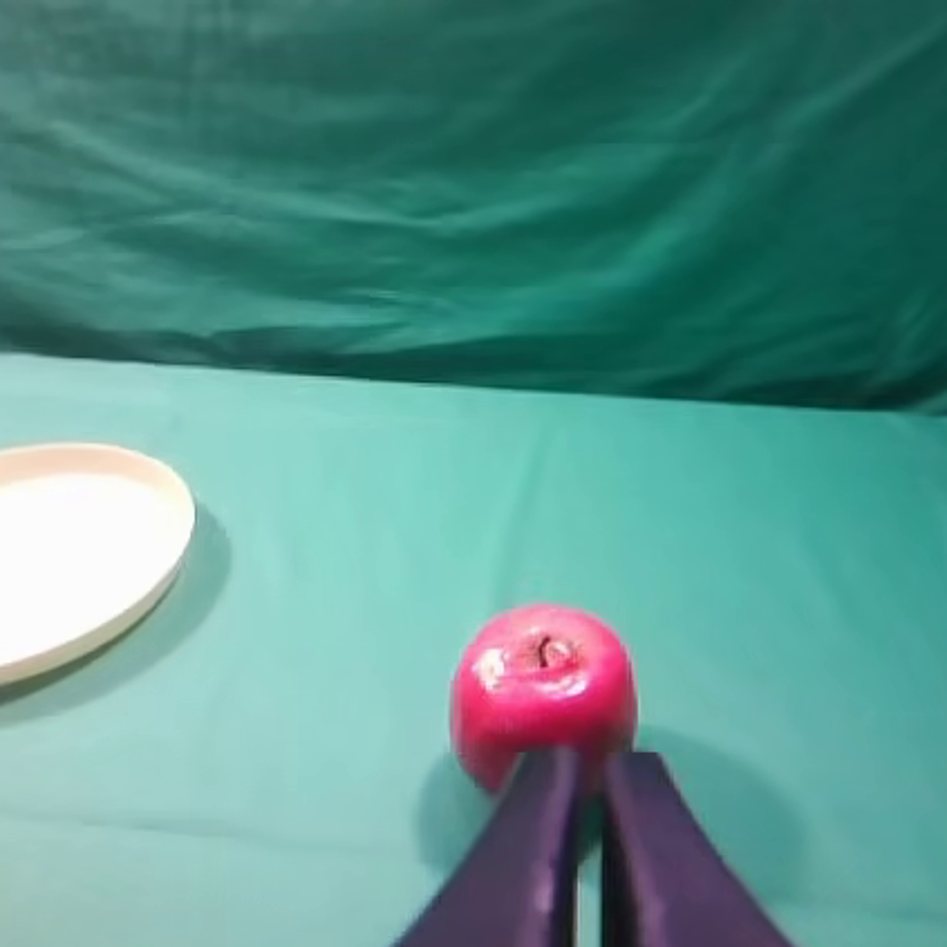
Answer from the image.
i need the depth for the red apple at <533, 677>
40.5 cm
